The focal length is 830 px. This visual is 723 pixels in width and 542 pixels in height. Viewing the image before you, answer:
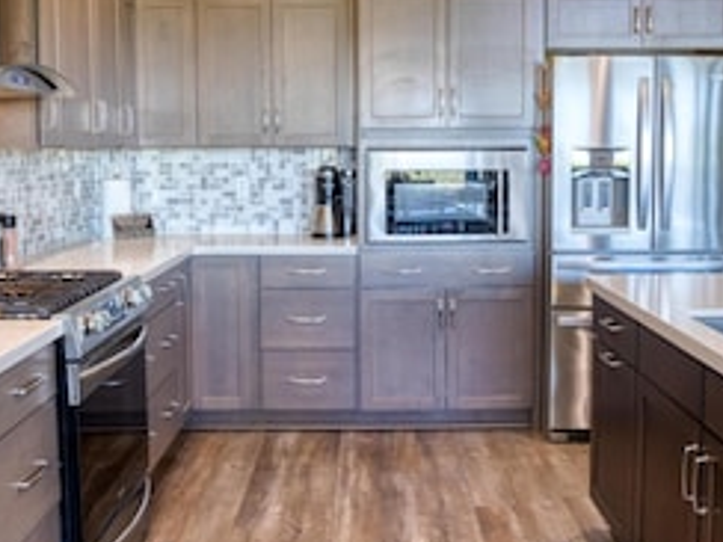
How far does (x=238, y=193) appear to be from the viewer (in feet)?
15.2

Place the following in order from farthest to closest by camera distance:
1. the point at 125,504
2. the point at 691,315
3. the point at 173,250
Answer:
the point at 173,250 → the point at 125,504 → the point at 691,315

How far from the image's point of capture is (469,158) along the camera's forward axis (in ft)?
13.3

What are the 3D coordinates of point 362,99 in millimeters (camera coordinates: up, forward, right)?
(846, 4031, 10)

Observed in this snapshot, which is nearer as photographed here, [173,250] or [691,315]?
[691,315]

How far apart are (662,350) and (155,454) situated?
202 centimetres

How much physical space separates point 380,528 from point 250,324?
1.33m

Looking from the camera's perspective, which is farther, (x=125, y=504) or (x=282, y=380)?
(x=282, y=380)

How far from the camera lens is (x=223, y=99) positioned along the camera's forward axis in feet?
14.1

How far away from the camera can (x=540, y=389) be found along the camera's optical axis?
4.11m

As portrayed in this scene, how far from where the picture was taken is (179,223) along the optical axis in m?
4.66

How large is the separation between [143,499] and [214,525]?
1.06ft

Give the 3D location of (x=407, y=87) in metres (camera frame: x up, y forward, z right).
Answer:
(0.91, 4.05, 0.23)

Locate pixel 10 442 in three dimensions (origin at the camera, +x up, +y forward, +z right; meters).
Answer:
(-0.40, 1.99, -0.82)

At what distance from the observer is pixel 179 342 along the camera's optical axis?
12.5 ft

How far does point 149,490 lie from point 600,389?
1.66 metres

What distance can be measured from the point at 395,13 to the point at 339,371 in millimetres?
1777

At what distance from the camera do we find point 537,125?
405 centimetres

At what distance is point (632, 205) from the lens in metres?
3.92

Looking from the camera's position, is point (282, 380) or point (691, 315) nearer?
point (691, 315)

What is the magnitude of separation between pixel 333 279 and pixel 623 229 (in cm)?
141

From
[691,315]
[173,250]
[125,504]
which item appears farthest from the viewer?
[173,250]

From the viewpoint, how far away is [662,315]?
2.32 meters
